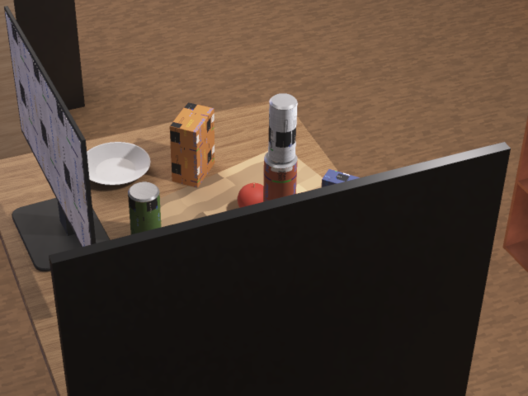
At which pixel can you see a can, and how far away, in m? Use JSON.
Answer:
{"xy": [282, 128], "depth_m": 2.232}

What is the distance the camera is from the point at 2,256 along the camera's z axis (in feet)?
11.558

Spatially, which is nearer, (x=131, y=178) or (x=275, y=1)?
(x=131, y=178)

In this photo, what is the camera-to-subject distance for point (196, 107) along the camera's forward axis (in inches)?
103.59

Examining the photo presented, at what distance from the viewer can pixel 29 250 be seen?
2468 millimetres

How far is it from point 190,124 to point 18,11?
1.459 metres

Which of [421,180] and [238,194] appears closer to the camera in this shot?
[421,180]

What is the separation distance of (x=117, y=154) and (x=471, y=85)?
75.83 inches

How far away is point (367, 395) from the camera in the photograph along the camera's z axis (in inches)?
88.59

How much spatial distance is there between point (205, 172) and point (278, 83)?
164.8 cm

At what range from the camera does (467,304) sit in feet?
7.217

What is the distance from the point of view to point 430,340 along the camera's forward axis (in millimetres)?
2222

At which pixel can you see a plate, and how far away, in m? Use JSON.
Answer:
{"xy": [117, 162], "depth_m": 2.718}

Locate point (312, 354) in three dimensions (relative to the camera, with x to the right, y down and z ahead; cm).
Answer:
(8.7, 28.1, 211.1)

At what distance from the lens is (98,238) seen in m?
2.500

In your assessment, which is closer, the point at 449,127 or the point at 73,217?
the point at 73,217

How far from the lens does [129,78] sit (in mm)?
4287

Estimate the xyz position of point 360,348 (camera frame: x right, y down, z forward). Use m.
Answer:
(0.178, 0.276, 2.155)

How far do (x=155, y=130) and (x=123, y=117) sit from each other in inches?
51.01
